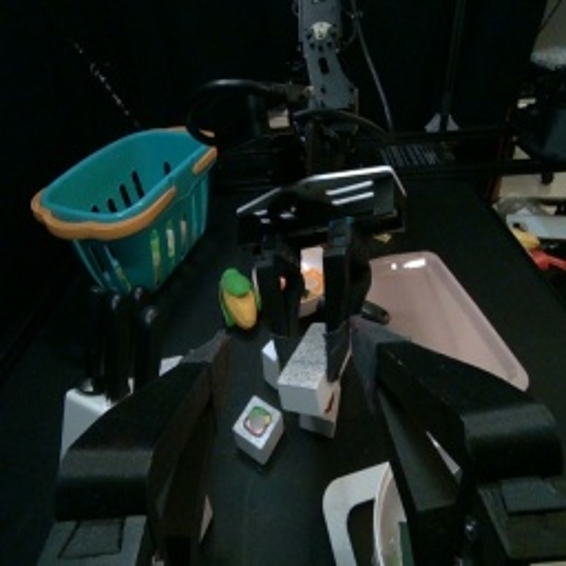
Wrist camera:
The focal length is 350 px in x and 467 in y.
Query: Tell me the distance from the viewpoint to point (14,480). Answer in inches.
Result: 13.1 in
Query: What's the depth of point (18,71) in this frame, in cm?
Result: 48.6 cm
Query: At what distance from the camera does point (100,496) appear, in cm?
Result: 6.8 cm
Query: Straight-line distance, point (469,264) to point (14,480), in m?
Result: 0.566 m
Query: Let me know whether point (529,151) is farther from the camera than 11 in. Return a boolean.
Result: true
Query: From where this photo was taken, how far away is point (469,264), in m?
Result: 0.482 m
